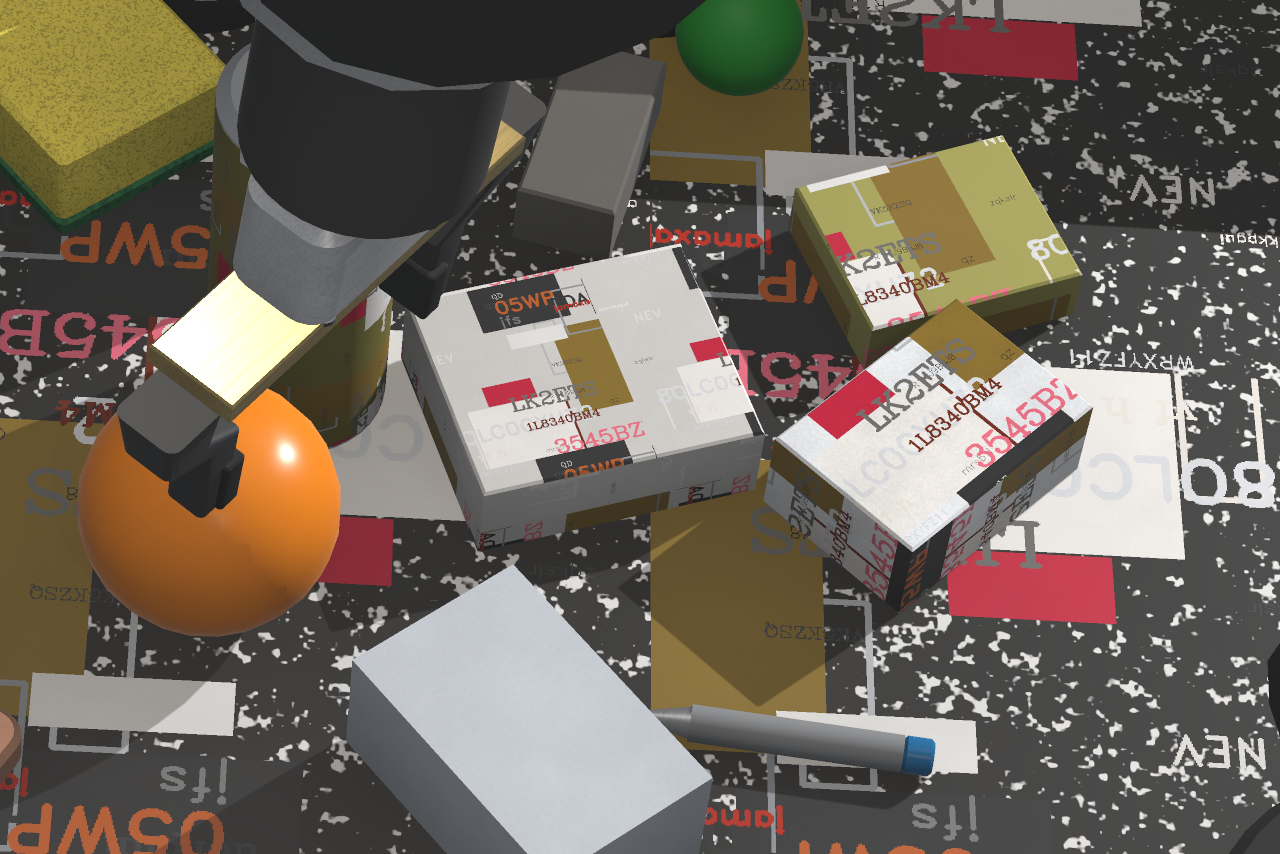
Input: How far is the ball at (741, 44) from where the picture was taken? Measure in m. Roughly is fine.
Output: 1.6 metres
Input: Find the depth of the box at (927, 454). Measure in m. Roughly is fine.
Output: 1.5 metres
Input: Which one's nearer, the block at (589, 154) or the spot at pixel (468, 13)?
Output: The spot at pixel (468, 13)
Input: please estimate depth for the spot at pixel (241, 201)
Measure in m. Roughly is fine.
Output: 1.4 metres
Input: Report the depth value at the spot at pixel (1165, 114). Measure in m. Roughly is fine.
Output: 1.6 metres
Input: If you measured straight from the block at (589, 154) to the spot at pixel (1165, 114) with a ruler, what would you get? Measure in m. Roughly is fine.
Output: 0.2 metres
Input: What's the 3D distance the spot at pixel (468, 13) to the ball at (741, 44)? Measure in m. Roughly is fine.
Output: 0.7 metres
